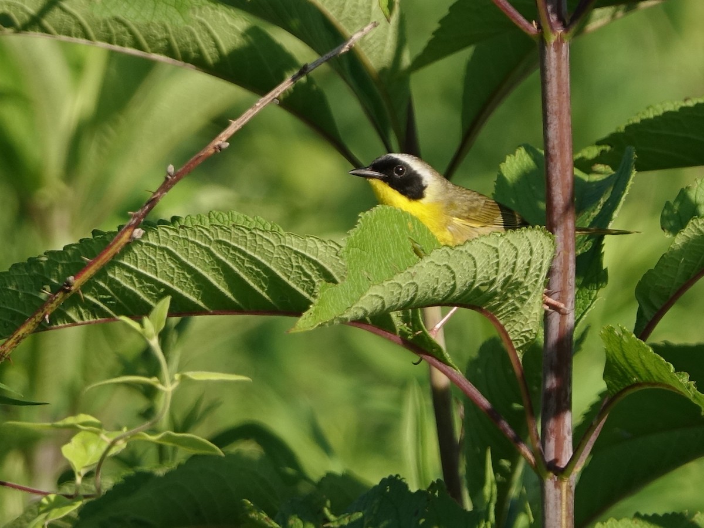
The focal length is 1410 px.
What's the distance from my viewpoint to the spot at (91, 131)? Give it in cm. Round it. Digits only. 83
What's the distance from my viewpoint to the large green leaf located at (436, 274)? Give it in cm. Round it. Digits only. 56
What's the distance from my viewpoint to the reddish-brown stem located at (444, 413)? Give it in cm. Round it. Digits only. 69
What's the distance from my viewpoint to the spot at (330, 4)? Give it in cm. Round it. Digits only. 67
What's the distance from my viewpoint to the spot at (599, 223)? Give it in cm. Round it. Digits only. 65
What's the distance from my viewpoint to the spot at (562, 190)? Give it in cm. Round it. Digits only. 60
